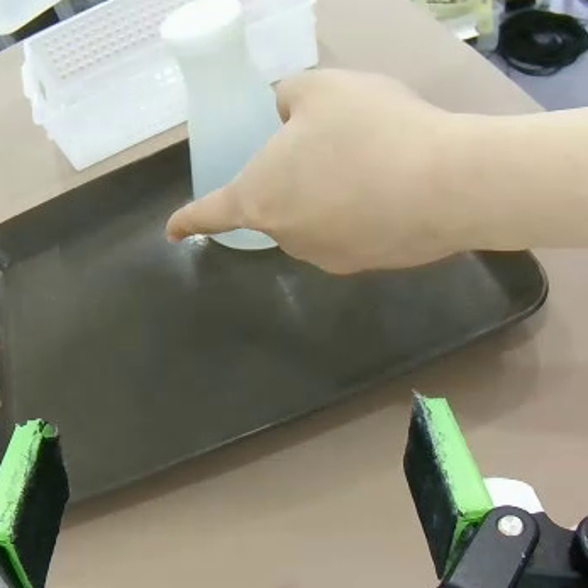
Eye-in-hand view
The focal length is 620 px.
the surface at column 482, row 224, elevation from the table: 15 cm
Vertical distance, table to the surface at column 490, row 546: 24 cm
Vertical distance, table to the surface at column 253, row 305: 0 cm
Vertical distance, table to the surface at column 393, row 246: 13 cm
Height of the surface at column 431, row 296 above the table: 0 cm
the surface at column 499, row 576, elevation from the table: 24 cm
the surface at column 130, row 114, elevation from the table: 4 cm
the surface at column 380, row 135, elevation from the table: 17 cm
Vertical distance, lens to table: 34 cm
